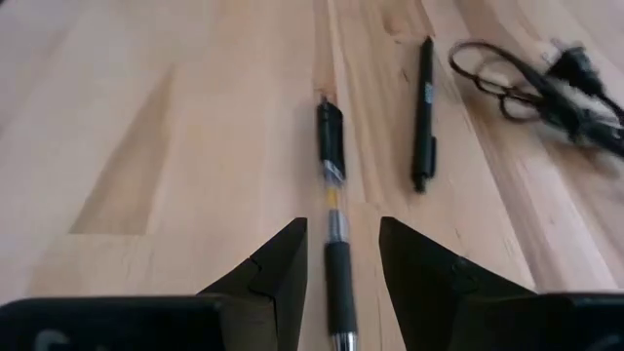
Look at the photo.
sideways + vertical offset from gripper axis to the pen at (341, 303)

left by 0.1 cm / down by 3.8 cm

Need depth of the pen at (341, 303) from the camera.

12.8 cm

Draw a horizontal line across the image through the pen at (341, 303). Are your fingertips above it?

yes

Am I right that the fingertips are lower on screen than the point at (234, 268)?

no

